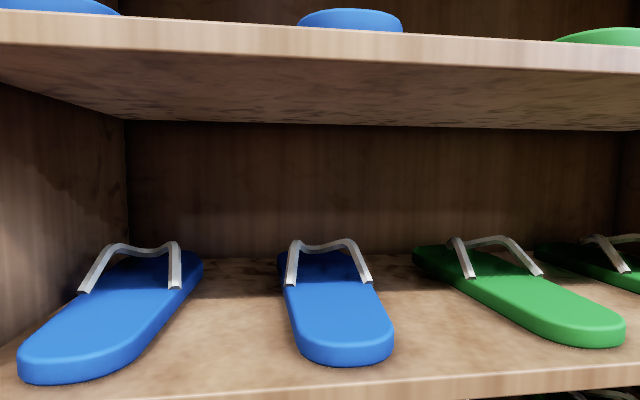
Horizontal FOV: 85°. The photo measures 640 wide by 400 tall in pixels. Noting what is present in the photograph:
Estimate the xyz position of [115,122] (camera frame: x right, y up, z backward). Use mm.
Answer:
(-229, 87, -393)

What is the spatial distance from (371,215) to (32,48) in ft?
1.233

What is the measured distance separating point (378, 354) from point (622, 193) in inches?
19.76

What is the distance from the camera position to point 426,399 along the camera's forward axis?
199 mm

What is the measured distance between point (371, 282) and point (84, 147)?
11.53 inches

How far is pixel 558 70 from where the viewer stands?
190 mm

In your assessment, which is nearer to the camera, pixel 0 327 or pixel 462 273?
pixel 0 327

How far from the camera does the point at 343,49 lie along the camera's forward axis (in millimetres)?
173

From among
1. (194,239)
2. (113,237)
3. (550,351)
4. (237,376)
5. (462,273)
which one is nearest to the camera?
(237,376)

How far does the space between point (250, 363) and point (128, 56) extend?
179 millimetres

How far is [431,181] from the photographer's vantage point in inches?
18.55

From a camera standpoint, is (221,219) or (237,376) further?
(221,219)

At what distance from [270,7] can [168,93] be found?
0.231 metres

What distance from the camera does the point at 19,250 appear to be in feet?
0.802

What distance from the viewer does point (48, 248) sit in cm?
27.6

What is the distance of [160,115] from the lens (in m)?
0.377

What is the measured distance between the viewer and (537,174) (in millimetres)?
490

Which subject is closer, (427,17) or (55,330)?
(55,330)

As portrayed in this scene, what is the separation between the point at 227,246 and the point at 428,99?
29.9 centimetres

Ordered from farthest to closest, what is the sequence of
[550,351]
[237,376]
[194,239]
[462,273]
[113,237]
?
[194,239] > [113,237] > [462,273] > [550,351] > [237,376]

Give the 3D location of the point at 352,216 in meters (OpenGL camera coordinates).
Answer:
(0.043, -0.022, -0.462)

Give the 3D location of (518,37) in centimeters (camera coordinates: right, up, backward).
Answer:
(26.4, 21.6, -46.7)

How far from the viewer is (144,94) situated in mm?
262
